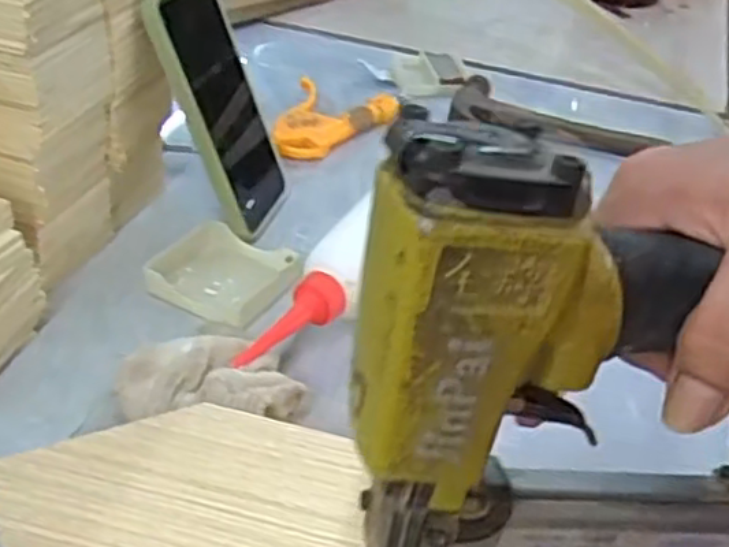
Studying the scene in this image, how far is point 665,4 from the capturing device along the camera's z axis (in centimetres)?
105.5

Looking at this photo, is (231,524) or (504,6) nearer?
(231,524)

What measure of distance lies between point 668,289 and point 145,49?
1.280 ft

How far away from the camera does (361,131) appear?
718mm

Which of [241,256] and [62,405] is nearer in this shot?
[62,405]

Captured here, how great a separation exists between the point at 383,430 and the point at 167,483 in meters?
0.121

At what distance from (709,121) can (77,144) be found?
583 millimetres

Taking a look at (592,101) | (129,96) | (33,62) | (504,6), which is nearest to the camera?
(33,62)

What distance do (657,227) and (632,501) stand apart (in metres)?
0.093

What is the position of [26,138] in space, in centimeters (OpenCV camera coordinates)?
(-18.2, -7.3, 45.9)

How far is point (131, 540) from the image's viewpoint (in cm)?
29.4

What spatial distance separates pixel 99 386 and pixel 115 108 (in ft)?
0.569

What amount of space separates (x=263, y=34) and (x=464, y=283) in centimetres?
71.9

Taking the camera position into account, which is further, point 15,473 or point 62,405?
point 62,405

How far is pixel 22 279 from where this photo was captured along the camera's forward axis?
1.535 feet

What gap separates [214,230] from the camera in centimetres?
56.9

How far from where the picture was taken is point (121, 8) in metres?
0.497

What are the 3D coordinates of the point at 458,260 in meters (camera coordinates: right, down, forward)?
(0.023, -0.003, 0.206)

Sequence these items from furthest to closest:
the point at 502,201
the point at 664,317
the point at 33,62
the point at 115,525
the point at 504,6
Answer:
the point at 504,6 > the point at 33,62 > the point at 115,525 > the point at 664,317 > the point at 502,201

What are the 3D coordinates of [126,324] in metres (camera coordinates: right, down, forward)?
(-0.142, 0.031, 0.511)

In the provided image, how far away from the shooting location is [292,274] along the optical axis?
544 millimetres

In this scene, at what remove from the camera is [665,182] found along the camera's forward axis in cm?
24.5

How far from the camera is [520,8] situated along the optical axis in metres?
1.009
